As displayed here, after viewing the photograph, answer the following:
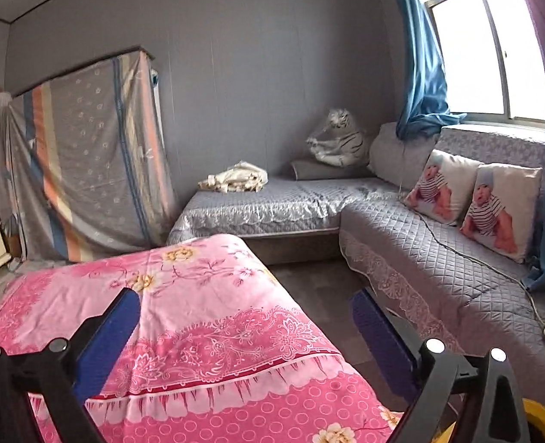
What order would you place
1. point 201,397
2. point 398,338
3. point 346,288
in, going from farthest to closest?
1. point 346,288
2. point 201,397
3. point 398,338

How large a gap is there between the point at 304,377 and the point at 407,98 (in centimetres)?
193.4

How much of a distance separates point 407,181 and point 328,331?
1.196 metres

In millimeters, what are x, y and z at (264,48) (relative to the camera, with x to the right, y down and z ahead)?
(-41, -1577, 2041)

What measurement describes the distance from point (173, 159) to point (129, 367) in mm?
2186

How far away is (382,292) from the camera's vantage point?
996mm

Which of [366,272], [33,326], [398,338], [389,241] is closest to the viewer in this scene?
[398,338]

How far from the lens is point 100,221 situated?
1.799 m

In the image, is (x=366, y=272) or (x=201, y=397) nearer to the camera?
(x=201, y=397)

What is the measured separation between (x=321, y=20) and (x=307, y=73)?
2.071ft

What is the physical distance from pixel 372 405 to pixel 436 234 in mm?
962

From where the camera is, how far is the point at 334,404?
0.246m

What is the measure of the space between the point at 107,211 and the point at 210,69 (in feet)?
4.956

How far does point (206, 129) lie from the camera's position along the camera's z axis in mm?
2201

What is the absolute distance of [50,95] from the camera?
1410mm

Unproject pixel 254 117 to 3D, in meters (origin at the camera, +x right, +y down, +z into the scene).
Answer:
(-0.146, -0.929, 2.234)

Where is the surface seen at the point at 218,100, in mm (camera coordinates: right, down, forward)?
(-461, -1068, 2139)

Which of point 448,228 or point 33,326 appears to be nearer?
point 33,326

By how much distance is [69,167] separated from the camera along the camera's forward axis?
1634 millimetres

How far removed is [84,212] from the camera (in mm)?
1755

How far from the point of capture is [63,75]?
1.396 meters

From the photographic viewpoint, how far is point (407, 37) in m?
1.448

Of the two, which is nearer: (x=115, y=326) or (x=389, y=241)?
(x=115, y=326)
